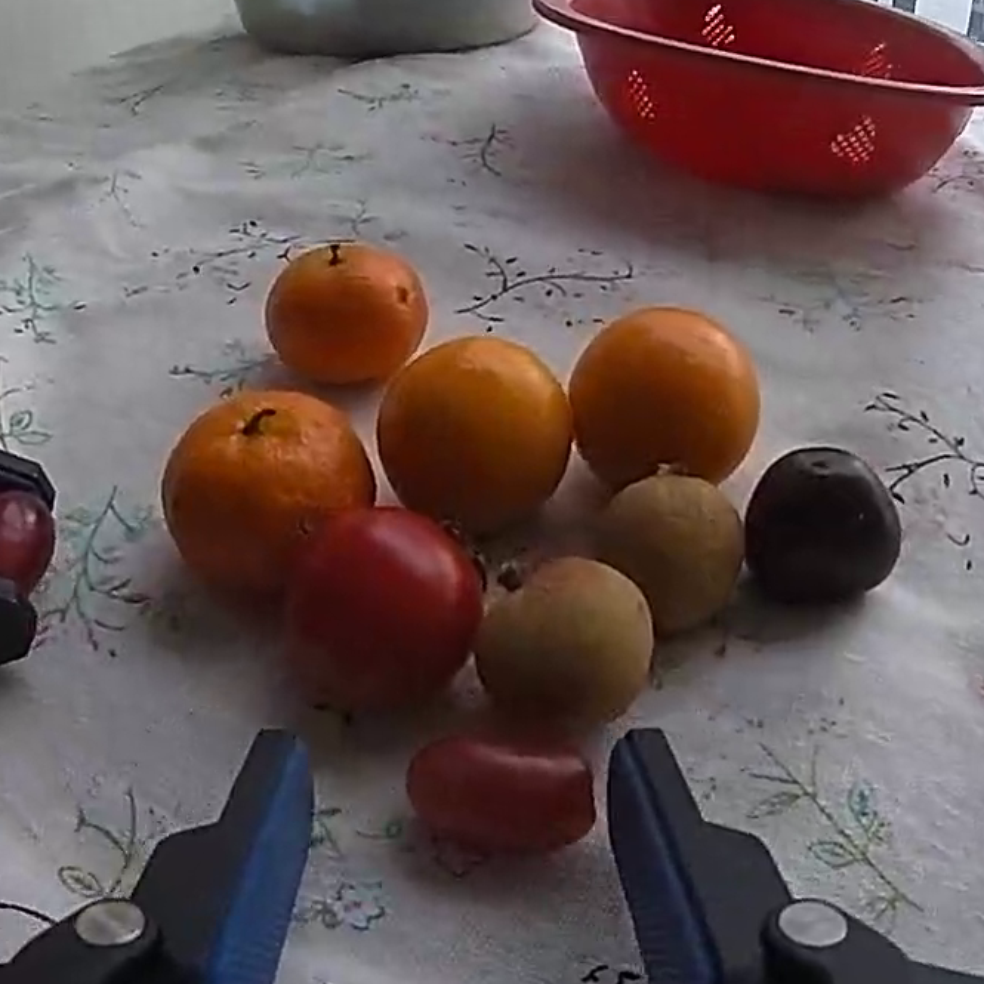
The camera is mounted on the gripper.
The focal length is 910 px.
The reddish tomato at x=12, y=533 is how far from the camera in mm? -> About 157 millimetres
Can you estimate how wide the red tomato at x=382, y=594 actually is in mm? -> About 31 millimetres
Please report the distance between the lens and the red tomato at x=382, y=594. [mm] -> About 138 millimetres
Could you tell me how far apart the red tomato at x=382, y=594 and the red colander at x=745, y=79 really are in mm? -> About 214 millimetres
